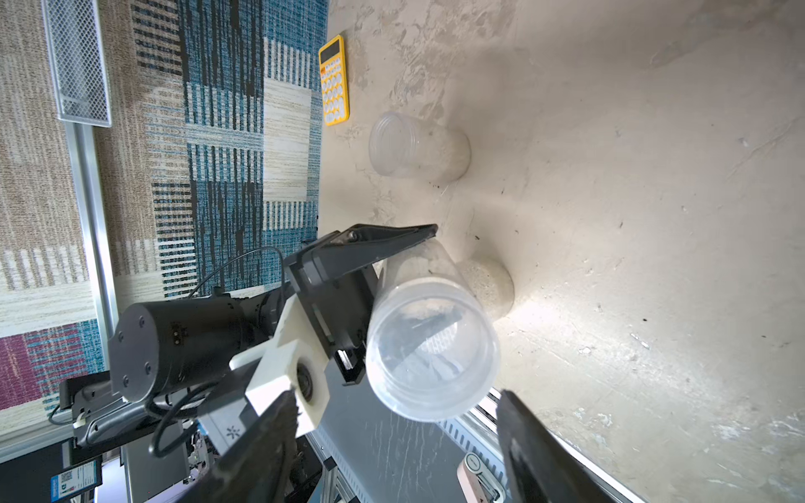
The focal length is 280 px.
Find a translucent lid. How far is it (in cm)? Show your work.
Location: (432, 348)
Edges: (367, 349), (498, 349)
Size in pixels = 498 − 367 = 131 px
Real size ≈ 5.3 cm
Depth = focal length × real size ÷ size in pixels = 280 × 5.3 ÷ 131 = 11.3 cm
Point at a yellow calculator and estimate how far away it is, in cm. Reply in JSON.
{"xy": [331, 53], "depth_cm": 55.8}
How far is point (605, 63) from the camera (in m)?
0.263
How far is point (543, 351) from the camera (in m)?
0.334
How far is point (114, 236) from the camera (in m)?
0.526
